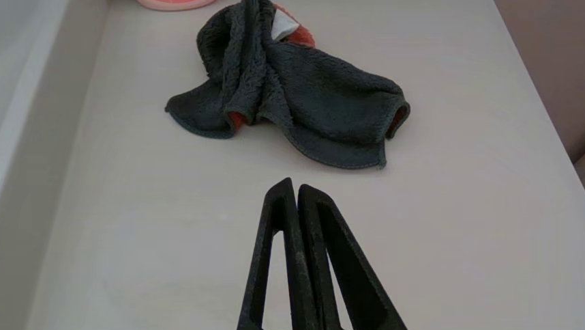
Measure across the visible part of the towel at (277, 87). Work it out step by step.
Actual size ≈ 16.5 cm
Opposite edges: (198, 49), (386, 140)
Apparent size = √((386 - 198)² + (140 - 49)²) = 209 px
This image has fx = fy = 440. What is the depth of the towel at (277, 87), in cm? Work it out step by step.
Distance from the camera = focal length · actual size / apparent size = 440 · 16.5 / 209 = 34.7 cm
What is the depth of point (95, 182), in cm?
32.0
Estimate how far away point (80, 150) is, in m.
0.335
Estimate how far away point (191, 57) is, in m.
0.382
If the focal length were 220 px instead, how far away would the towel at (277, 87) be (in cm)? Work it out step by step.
Distance from the camera = focal length · actual size / apparent size = 220 · 16.5 / 209 = 17.4 cm
